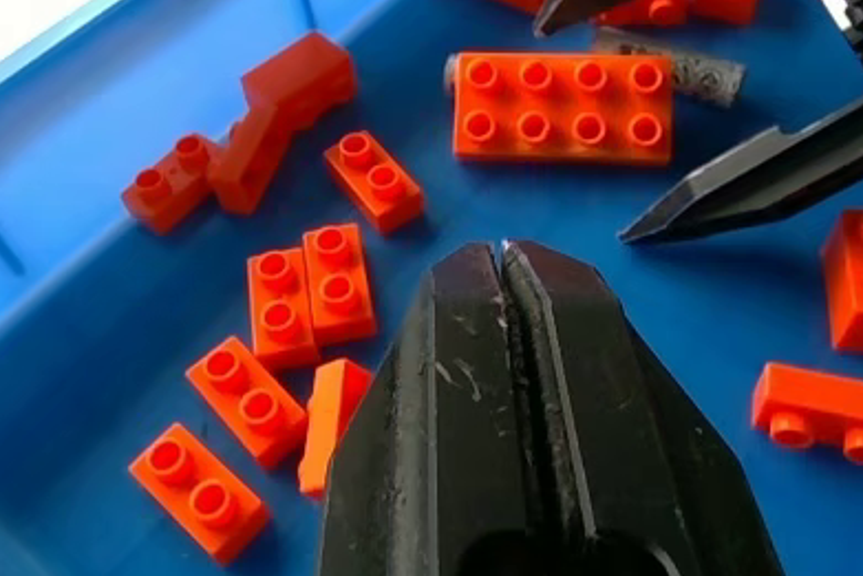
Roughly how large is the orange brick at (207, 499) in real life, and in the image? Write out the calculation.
Actual size ≈ 2.9 cm
Endpoints: (153, 445), (250, 542)
Size in pixels = √((250 − 153)² + (542 − 445)²) = 137 px
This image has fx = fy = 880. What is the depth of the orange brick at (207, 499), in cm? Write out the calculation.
Depth = focal length × actual size ÷ size in pixels = 880 × 2.9 ÷ 137 = 18.6 cm
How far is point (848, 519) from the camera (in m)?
0.17
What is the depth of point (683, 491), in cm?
6.2
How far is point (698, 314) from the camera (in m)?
0.20
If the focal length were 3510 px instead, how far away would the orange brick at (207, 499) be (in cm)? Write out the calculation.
Depth = focal length × actual size ÷ size in pixels = 3510 × 2.9 ÷ 137 = 74.3 cm
